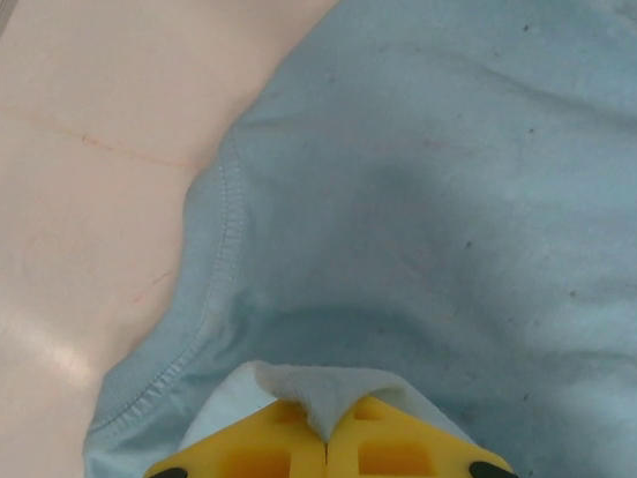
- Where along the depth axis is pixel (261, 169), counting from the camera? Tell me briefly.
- 21.1 cm, roughly.
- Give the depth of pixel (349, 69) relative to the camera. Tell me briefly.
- 20.3 cm or so.
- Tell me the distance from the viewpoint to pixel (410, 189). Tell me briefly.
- I'd say 20.4 cm.
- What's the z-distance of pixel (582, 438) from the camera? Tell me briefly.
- Pixel (582, 438) sits about 20.0 cm away.
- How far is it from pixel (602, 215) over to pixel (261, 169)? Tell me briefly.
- Estimated: 15.2 cm.
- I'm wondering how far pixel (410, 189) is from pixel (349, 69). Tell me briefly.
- Close to 6.0 cm.
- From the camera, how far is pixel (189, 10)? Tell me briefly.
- Roughly 21.0 cm.
